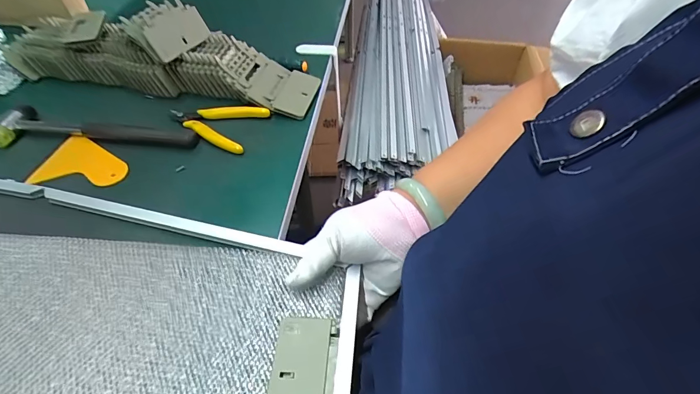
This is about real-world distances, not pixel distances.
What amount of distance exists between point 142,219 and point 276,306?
16.1 centimetres

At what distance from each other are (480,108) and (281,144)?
2.345ft

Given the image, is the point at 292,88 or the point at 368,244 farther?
the point at 292,88

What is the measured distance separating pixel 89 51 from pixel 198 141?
0.213 m

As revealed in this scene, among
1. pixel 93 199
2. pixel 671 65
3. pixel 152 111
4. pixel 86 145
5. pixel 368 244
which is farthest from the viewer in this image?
pixel 152 111

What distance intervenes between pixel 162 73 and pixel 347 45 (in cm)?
136.4

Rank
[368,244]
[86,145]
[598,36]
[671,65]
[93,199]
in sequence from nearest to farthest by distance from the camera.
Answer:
[671,65], [598,36], [368,244], [93,199], [86,145]

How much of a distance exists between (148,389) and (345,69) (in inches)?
70.59

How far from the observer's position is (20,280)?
322 mm

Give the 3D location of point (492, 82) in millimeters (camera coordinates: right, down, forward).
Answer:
(396, -319, 1046)

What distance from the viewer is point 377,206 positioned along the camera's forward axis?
1.054ft

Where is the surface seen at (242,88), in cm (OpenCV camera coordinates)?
(-13.3, -13.4, 46.6)

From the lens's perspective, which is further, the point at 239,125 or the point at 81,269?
the point at 239,125

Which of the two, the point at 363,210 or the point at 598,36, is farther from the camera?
the point at 363,210

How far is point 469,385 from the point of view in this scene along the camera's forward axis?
6.38 inches

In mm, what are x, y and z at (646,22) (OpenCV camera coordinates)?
(140, -83, 178)

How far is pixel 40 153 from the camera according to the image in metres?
0.457

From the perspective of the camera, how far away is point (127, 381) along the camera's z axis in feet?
0.893

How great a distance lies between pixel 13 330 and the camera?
0.967ft

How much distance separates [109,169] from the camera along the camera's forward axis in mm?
411

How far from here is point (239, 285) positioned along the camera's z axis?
322 mm

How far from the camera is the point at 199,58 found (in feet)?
1.542

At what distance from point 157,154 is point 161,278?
0.167m
